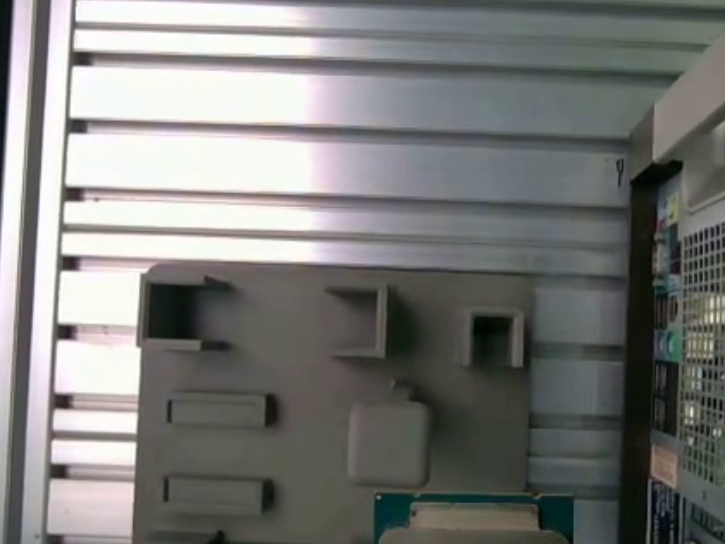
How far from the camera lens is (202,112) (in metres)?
0.413

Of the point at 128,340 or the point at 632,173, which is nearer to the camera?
the point at 632,173

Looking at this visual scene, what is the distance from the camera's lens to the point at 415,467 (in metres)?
0.237

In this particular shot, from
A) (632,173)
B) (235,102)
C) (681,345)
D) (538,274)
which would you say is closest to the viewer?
(681,345)

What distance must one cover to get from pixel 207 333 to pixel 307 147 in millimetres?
120

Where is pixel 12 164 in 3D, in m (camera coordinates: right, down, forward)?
(-0.202, -0.062, 0.420)

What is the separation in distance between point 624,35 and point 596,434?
0.758 ft

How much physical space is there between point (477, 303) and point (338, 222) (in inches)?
3.63

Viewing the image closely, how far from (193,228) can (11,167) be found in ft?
0.370

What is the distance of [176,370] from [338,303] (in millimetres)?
98

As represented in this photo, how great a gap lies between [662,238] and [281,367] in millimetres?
218

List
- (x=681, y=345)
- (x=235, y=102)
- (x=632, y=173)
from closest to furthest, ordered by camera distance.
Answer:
(x=681, y=345) → (x=632, y=173) → (x=235, y=102)

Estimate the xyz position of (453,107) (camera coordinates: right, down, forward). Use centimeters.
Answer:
(5.3, -9.5, 39.8)

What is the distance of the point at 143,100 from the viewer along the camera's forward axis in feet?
1.368

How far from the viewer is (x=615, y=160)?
385mm

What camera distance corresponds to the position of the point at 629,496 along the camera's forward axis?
1.152 feet

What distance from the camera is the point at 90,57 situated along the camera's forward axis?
42.4 cm

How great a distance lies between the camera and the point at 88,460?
1.312 feet

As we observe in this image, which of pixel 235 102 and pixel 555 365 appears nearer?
pixel 555 365

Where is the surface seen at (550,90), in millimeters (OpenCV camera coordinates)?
(108, -105, 393)

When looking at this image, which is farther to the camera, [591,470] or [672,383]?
[591,470]

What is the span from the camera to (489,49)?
1.308 ft

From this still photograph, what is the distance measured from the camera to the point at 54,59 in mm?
424
